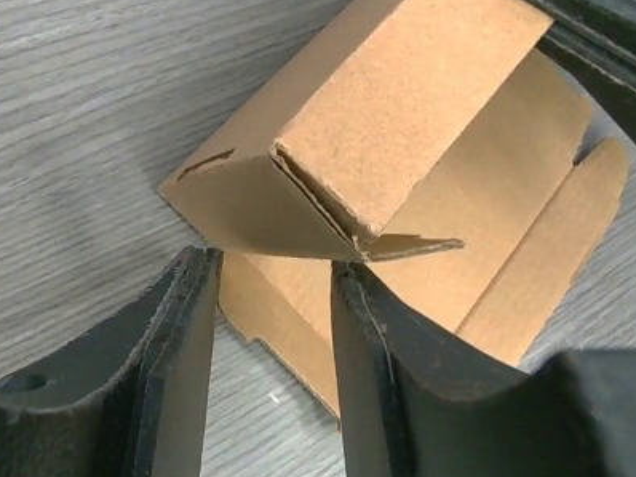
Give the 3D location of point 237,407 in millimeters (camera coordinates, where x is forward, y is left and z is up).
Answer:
(190, 24, -50)

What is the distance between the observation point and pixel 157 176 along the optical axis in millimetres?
182

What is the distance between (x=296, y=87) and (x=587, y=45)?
0.202 ft

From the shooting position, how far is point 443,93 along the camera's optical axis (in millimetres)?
118

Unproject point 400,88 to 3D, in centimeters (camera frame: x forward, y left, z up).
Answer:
(11.6, -1.5, 2.8)

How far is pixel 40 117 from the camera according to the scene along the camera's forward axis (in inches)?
6.63

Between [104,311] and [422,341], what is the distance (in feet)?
0.37

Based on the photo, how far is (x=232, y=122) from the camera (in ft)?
0.56

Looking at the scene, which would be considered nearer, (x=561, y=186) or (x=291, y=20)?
(x=291, y=20)

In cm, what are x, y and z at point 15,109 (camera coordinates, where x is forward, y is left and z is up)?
(16.6, 8.3, 3.5)

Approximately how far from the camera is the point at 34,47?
0.551 ft

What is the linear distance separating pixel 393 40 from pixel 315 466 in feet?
0.45

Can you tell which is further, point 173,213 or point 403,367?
point 173,213

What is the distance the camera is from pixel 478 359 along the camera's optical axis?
0.282 feet

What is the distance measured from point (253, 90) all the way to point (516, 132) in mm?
106

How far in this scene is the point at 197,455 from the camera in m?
0.12

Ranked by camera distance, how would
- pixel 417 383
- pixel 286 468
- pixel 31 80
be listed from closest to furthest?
pixel 417 383
pixel 31 80
pixel 286 468

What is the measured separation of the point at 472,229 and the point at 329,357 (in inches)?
2.78

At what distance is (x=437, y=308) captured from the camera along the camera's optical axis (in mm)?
219

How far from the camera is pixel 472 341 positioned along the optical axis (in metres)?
0.22

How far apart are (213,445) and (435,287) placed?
8.9cm

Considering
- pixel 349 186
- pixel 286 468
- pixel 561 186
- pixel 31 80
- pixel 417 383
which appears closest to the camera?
pixel 417 383

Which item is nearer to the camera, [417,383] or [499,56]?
[417,383]
